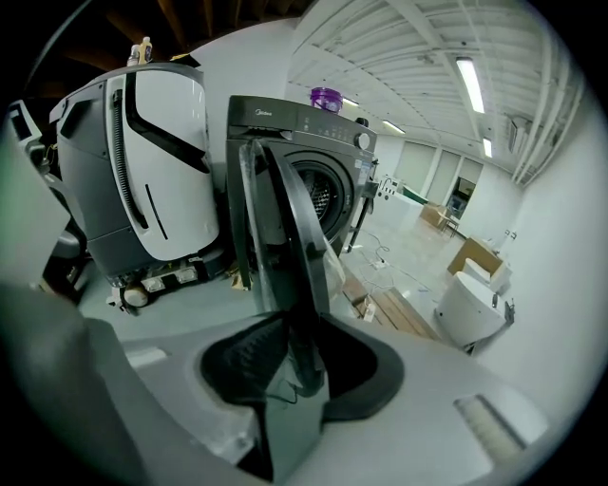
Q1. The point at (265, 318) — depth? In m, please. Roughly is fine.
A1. Approx. 0.08 m

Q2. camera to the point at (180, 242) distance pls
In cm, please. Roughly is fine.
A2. Approx. 52 cm

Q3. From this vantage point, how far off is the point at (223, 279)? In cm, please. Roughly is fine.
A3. Approx. 77 cm

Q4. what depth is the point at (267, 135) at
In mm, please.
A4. Approx. 364 mm

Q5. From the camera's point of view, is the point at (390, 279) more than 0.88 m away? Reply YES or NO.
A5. YES

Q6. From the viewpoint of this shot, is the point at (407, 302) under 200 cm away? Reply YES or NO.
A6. YES

